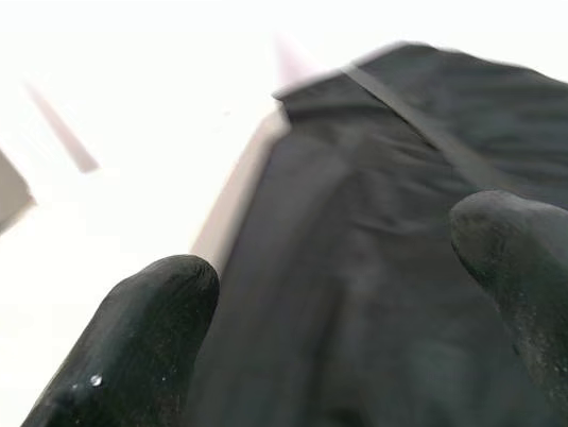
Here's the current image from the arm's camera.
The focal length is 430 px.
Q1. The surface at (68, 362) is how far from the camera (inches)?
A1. 2.5

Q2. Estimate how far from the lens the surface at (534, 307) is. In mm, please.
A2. 71

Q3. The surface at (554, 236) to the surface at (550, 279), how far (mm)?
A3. 8

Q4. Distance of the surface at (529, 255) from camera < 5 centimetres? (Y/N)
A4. N

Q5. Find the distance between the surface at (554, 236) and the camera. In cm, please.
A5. 7.0

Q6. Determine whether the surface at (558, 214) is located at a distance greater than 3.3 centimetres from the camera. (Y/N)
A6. Y

